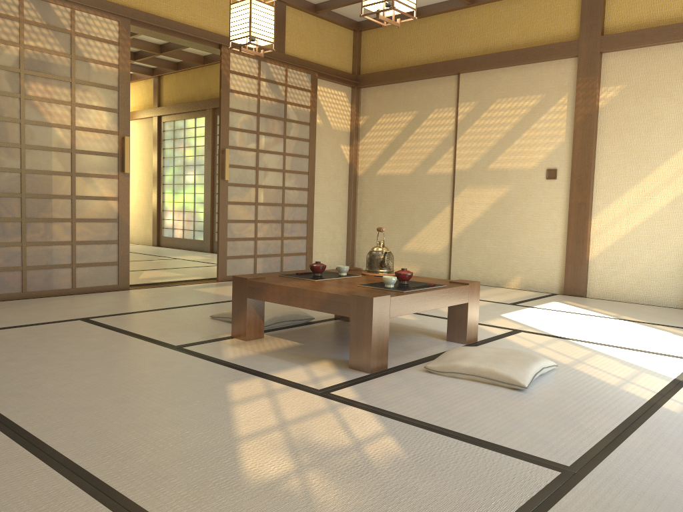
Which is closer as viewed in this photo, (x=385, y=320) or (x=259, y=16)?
(x=385, y=320)

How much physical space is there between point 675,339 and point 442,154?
11.2 ft

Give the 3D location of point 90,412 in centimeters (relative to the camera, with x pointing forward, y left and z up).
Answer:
(208, 88, -55)

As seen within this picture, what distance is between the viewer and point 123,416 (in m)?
2.05

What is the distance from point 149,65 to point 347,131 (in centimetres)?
398

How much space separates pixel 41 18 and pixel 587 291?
511 cm

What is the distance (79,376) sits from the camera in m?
2.50

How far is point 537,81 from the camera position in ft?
18.9

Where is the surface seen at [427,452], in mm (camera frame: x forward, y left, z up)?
(1826, -265, -606)

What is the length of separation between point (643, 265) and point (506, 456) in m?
4.04

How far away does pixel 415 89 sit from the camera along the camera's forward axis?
6722 mm

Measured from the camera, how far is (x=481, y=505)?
1506mm

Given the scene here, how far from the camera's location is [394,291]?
2.94m

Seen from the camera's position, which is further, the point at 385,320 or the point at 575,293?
the point at 575,293

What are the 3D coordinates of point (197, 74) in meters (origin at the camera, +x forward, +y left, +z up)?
(9.36, 2.29, 2.88)

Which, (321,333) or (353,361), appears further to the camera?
(321,333)

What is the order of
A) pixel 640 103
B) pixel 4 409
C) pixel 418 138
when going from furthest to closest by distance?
pixel 418 138
pixel 640 103
pixel 4 409

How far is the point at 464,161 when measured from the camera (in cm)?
632

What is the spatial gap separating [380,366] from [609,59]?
4.10 m

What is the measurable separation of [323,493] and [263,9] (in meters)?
3.36

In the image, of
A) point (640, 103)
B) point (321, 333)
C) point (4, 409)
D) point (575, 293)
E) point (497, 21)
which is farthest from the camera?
point (497, 21)

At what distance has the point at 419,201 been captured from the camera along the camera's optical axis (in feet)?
22.1

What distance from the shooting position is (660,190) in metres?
5.08
